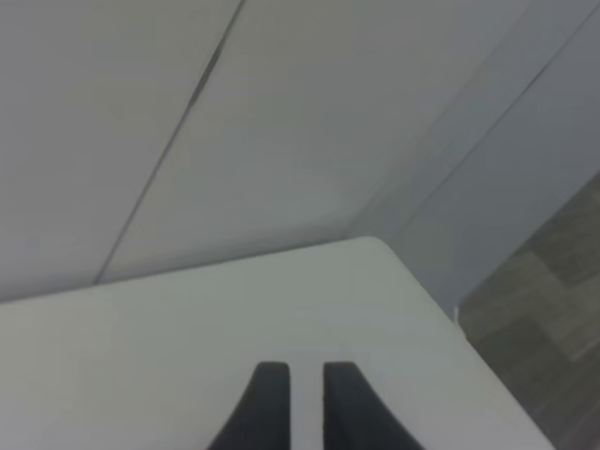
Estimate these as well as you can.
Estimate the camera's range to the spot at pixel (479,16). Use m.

about 0.602 m

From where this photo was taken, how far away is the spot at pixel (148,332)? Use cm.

about 50.8 cm

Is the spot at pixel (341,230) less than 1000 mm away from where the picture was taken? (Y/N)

Y

